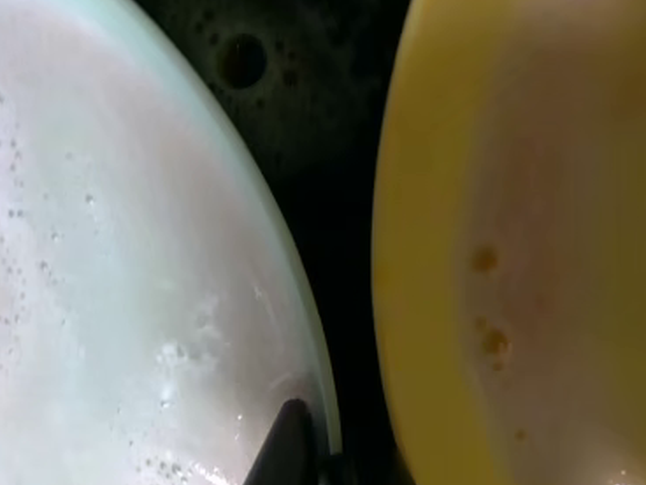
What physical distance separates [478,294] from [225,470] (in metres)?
0.058

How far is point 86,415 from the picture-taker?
0.115 meters

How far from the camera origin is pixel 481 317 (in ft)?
0.296

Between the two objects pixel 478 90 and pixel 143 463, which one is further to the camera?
pixel 143 463

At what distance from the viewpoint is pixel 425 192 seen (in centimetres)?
8.6

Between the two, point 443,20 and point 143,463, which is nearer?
point 443,20

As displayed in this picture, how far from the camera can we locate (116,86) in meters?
0.099

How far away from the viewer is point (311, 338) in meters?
0.098

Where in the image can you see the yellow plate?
(599,238)

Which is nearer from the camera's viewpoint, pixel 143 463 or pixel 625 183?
pixel 625 183

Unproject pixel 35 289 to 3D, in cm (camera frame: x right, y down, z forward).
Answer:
(-5.7, 0.9, 11.2)

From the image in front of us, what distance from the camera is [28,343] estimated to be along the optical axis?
0.378ft

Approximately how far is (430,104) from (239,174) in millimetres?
34

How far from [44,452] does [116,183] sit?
6.0 centimetres

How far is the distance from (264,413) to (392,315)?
0.032 m

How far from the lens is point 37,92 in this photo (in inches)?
4.05

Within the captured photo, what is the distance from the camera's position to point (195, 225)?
102mm

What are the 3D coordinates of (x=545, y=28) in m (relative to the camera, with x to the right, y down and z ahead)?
(0.032, -0.031, 0.081)
